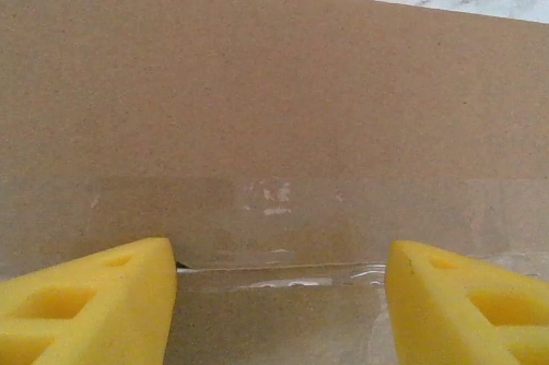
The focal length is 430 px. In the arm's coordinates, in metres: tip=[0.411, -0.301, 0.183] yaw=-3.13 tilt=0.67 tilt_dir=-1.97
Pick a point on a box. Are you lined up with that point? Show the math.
Box: pixel (281, 131)
Going straight down, the gripper lands at: (278, 260)
Gap right in the image ≈ 0.000 m
Gap up in the image ≈ 0.029 m
Image right, in the arm's axes = (cos(yaw), sin(yaw)) = (cos(-3.13), sin(-3.13)) = (-1.000, -0.012)
Image up, in the arm's axes = (-sin(yaw), cos(yaw)) = (0.012, -1.000)
Move = gap right × image right + gap up × image up = 0.000 × (-1.000, -0.012) + 0.029 × (0.012, -1.000) = (0.000, -0.029) m
New position = tip + move = (0.411, -0.301) + (0.000, -0.029) = (0.411, -0.330) m
Length of the move = √(0.000² + (-0.029)²) = 0.029 m
Lined up (within 0.02 m)? 0.029 ≥ 0.02, so no
